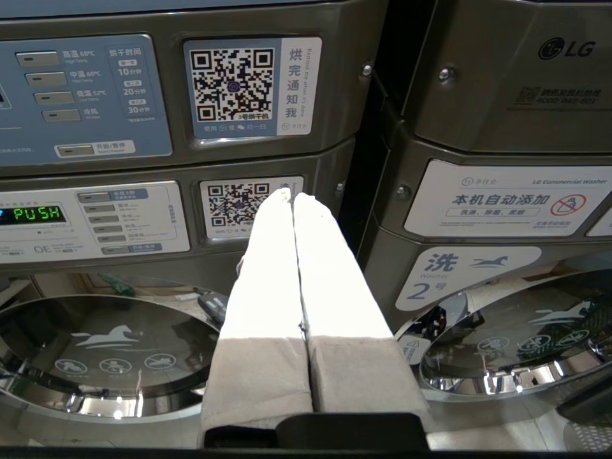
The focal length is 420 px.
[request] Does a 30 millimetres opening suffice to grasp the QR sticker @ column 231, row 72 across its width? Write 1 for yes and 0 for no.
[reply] 0
